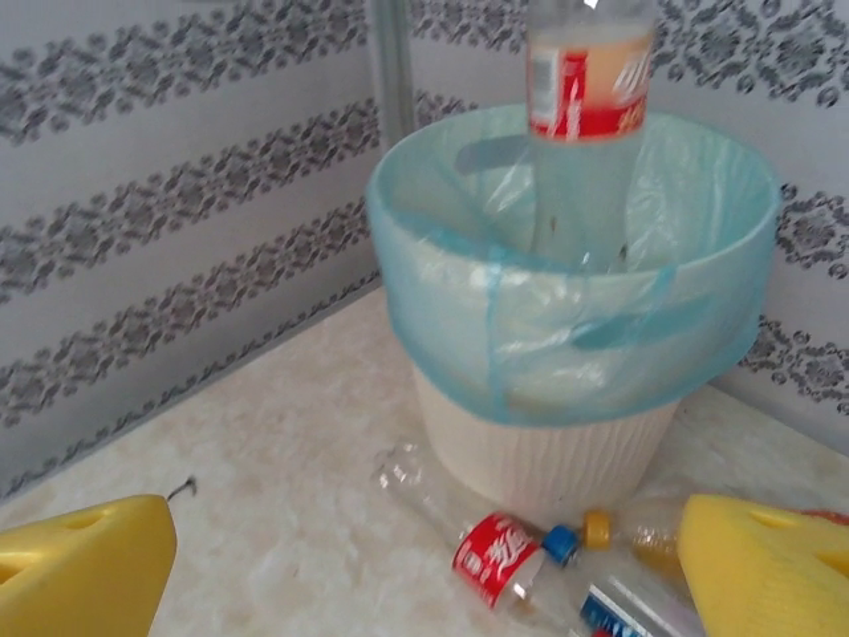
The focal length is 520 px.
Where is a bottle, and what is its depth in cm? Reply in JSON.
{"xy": [588, 45], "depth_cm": 24.2}
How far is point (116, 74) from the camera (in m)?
0.490
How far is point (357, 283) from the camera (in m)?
0.843
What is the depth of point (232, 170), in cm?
61.4
